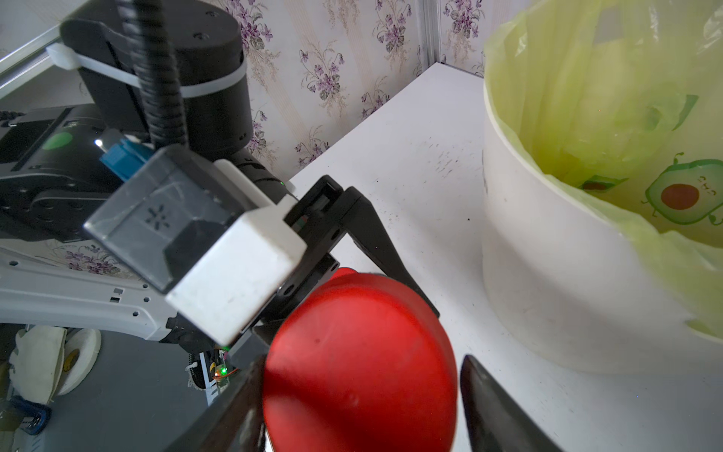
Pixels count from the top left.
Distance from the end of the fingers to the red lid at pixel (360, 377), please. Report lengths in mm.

14 mm

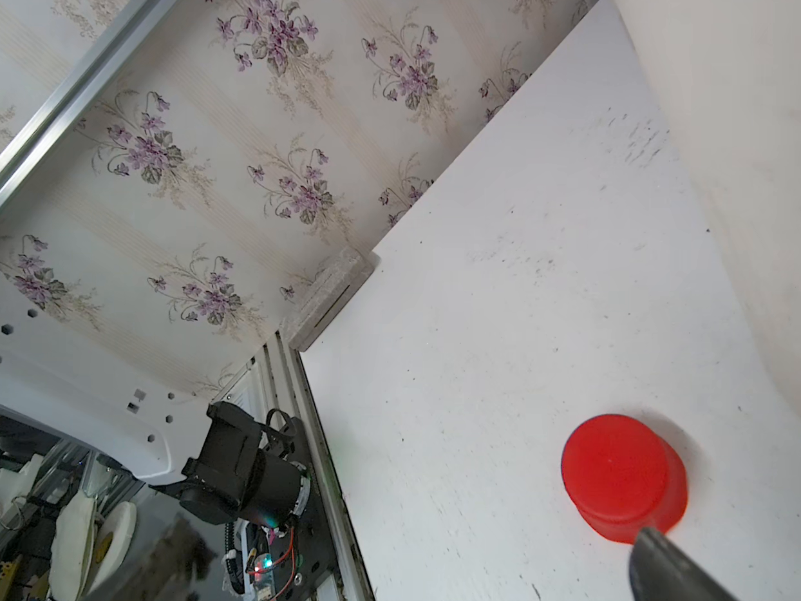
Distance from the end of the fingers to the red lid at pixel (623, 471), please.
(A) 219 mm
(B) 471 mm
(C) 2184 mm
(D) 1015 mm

A

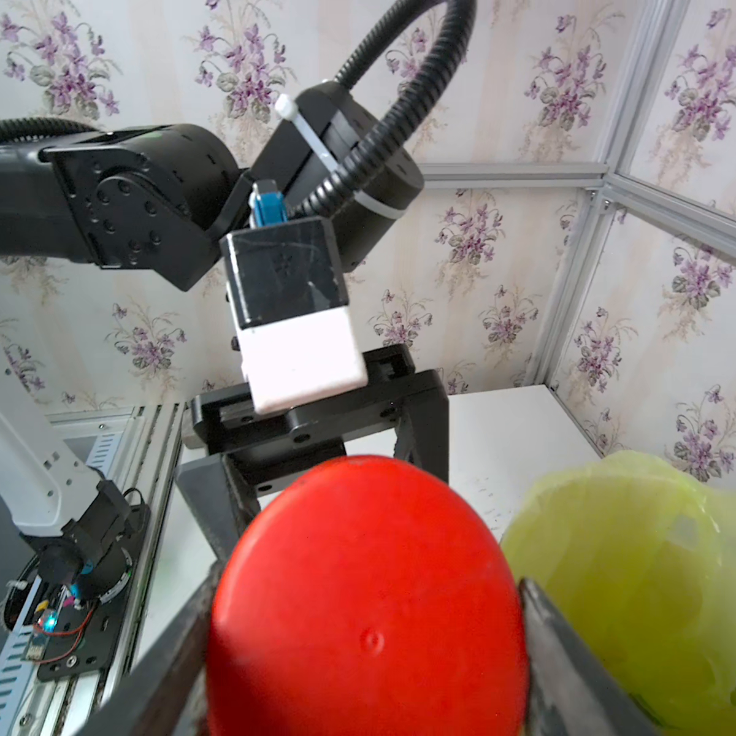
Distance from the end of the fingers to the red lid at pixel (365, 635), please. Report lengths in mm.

20 mm

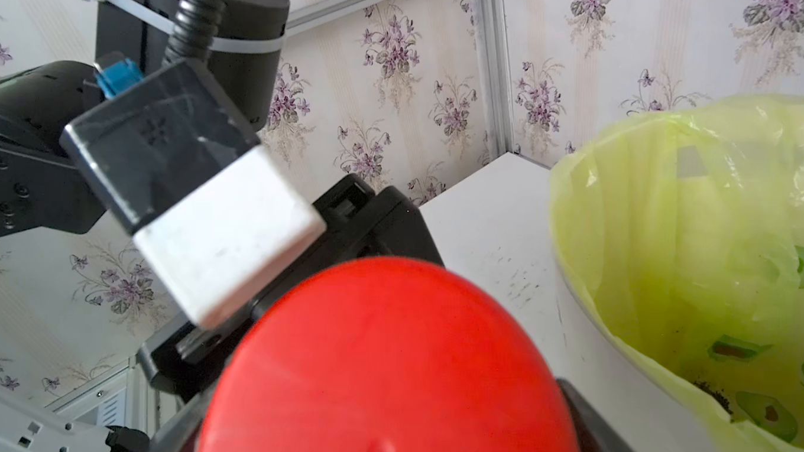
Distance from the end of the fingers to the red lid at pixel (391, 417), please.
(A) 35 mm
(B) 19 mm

A

